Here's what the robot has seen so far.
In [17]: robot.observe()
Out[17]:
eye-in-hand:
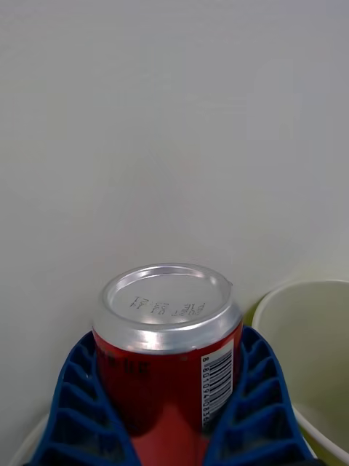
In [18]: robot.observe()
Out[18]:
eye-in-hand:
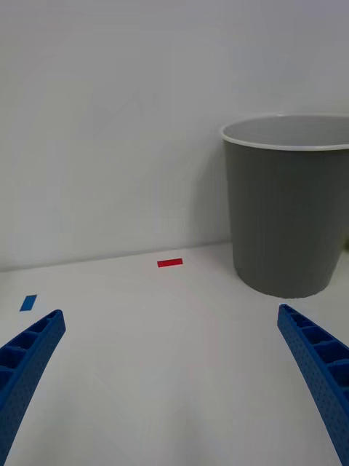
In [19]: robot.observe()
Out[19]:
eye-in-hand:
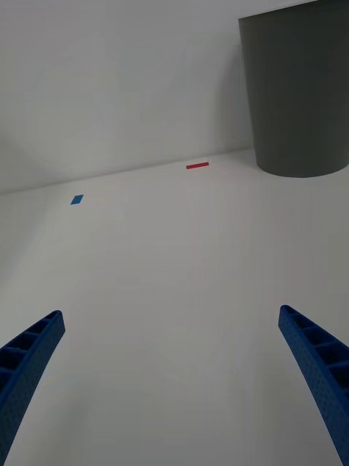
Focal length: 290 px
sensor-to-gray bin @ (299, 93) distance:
38.9 cm
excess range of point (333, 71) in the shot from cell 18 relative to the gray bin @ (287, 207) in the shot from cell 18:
10.2 cm
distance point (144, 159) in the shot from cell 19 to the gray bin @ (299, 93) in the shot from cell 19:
32.9 cm
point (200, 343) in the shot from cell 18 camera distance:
37.3 cm
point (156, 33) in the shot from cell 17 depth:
18.4 cm
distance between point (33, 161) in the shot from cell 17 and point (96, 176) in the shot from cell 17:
3.7 cm
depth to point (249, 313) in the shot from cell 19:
26.8 cm
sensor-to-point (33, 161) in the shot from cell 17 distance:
16.6 cm
